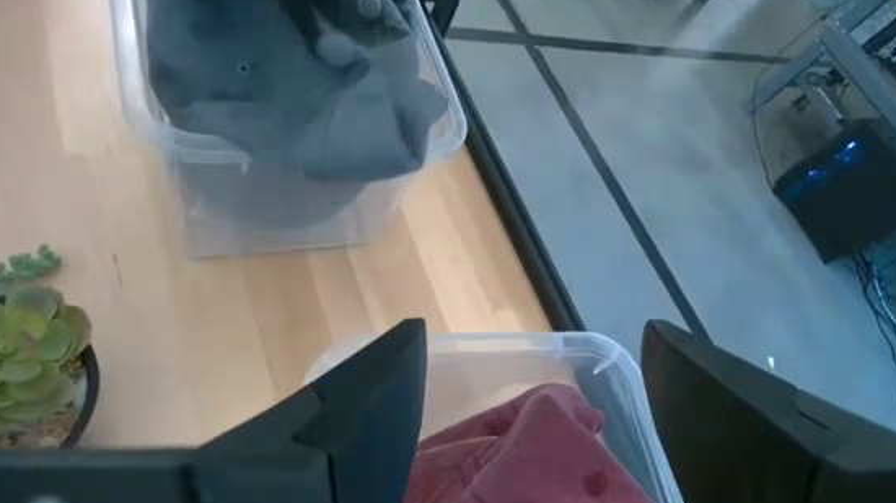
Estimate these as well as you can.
How long is a straight line from the fingertips to the red hat at pixel (536, 472)? [cm] A rough figure will do. Tell me briefly. Something like 12 cm.
